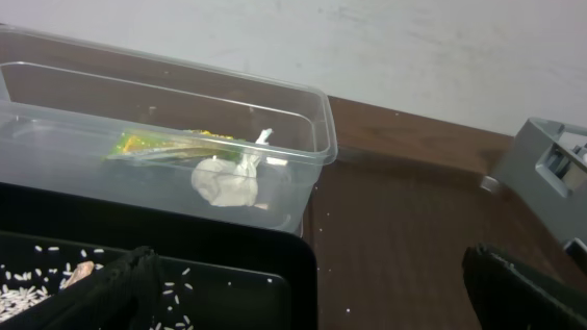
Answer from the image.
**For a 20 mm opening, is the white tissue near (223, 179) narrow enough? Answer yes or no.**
no

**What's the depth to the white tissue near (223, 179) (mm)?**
264 mm

